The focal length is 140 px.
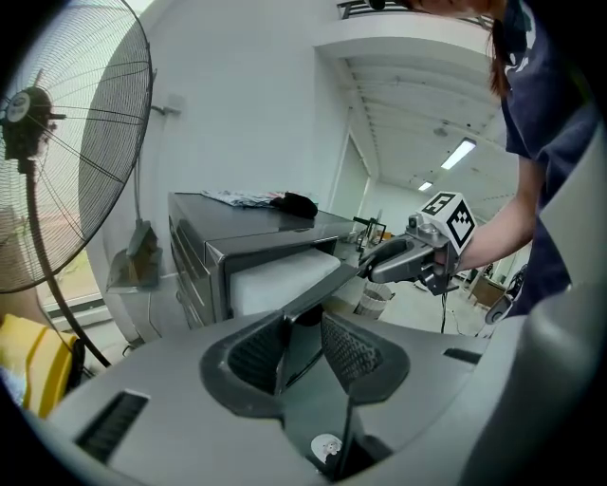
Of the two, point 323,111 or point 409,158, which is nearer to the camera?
point 323,111

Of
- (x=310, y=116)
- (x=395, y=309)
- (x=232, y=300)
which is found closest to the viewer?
(x=232, y=300)

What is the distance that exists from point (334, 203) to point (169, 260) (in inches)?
104.28

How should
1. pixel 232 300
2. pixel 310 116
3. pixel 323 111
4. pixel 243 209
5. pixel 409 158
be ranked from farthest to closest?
pixel 409 158 > pixel 323 111 > pixel 310 116 > pixel 243 209 > pixel 232 300

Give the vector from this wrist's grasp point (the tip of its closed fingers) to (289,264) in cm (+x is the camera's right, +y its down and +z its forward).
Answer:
(-2.4, -2.0, 7.9)

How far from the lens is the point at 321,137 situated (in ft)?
4.76

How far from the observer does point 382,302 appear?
3.994ft

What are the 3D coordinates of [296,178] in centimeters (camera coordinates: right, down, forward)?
(-5.4, -59.6, 134.7)

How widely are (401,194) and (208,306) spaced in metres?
6.31

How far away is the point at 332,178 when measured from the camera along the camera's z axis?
6.941 feet

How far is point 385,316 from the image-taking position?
5.930 ft

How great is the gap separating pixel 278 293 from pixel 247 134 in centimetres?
99.4

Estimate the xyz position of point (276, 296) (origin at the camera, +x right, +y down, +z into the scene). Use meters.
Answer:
(-0.026, 0.058, 0.137)

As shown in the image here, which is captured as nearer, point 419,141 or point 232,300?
point 232,300

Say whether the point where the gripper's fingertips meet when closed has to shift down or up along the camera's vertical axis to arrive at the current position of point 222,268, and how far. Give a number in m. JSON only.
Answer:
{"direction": "up", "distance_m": 0.027}

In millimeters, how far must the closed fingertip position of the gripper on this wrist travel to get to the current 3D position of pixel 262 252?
78

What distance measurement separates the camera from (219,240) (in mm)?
142

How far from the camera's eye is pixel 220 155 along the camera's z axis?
67.3 cm

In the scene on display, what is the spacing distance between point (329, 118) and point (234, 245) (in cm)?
202.5

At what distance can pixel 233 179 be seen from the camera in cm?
80.5

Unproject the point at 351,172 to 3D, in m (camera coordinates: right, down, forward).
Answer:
(1.157, -1.571, 3.072)

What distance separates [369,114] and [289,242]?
11.123ft

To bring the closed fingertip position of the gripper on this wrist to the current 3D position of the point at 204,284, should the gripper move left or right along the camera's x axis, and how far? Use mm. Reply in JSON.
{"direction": "left", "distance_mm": 128}

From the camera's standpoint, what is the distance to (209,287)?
14.1cm

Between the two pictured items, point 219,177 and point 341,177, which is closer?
point 219,177

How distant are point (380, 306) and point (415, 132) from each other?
130.45 inches

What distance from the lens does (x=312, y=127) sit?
1.25 meters
